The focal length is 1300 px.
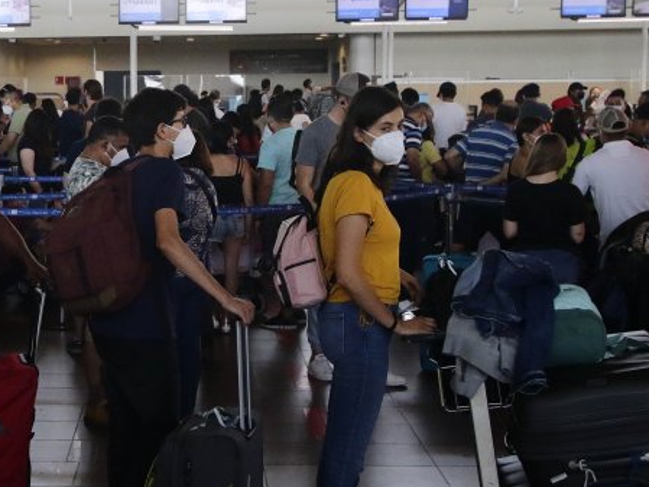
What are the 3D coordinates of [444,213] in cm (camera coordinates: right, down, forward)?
(109, -27, 1205)

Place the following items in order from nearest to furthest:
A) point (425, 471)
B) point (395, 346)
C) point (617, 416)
point (617, 416) < point (425, 471) < point (395, 346)

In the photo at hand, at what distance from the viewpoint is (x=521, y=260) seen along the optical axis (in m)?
3.94

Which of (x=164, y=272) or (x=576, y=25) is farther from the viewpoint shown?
(x=576, y=25)

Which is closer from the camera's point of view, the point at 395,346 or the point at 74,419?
the point at 74,419

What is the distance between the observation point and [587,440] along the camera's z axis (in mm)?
3955

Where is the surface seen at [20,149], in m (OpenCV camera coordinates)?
(-2.74, -0.85, 11.65)

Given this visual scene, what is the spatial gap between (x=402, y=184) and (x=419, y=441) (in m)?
4.57

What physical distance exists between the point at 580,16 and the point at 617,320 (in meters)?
15.3

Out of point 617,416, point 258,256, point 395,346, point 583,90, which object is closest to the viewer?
point 617,416

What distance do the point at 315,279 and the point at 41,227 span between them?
11.0 ft

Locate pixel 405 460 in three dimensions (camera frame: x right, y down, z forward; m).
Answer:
(0.39, 1.04, 6.25)

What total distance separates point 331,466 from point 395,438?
2454mm

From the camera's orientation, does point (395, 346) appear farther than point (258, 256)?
No

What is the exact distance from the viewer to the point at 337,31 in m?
26.0

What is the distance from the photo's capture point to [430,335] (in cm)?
420

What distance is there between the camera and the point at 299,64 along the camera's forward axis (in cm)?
2806

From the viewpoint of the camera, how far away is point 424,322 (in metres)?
4.04

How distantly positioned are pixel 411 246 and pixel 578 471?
6311 mm

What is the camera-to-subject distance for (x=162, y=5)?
2106cm

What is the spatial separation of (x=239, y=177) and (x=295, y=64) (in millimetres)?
18872

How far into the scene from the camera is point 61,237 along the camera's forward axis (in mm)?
4281

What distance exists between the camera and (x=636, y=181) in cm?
771
